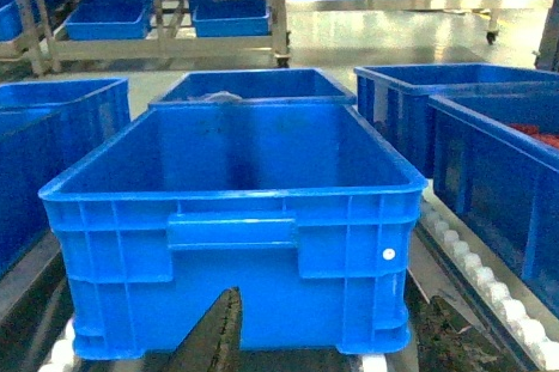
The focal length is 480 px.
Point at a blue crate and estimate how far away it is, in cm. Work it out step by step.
Position in the image: (287, 203)
Opposite edges: (55, 233), (413, 225)
Span in pixels = sqrt((413 - 55)^2 + (233 - 225)^2) = 358 px
Real span ≈ 29.6 cm
Distance = focal length * real span / span in pixels = 480 * 29.6 / 358 = 39.7 cm
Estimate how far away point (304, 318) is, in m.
0.43
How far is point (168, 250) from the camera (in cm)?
39.9
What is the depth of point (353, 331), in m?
0.44
